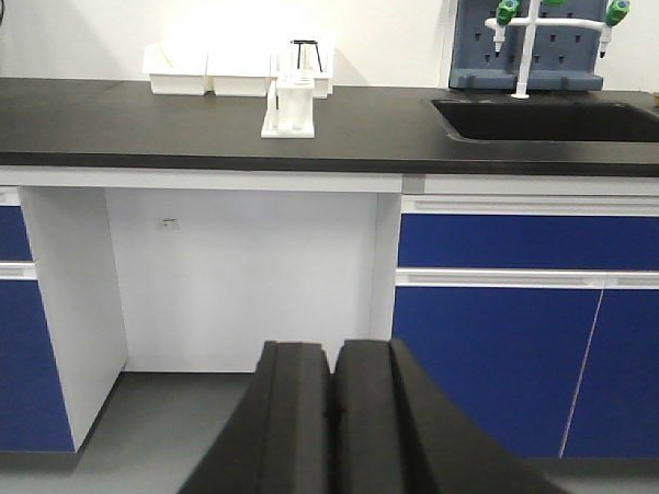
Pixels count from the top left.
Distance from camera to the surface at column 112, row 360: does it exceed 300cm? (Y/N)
N

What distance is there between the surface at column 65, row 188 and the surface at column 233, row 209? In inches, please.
About 14.6in, straight-line.

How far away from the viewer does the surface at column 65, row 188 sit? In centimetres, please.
It's 109.7cm away.

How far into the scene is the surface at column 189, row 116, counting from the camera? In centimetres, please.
Roughly 114.1cm.

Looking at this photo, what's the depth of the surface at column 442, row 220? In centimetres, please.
It's 95.4cm away.

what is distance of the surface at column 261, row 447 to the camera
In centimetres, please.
Roughly 7.9cm.

